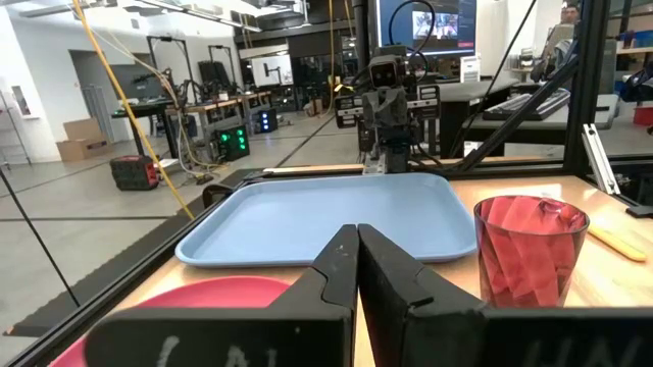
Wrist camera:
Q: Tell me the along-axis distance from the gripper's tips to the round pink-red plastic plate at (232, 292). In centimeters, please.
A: 22.0 cm
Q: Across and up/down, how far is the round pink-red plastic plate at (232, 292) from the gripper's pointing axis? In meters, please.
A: Left 0.123 m, down 0.190 m
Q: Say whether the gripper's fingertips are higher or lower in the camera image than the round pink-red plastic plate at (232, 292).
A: Higher
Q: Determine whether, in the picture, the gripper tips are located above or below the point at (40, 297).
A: Above
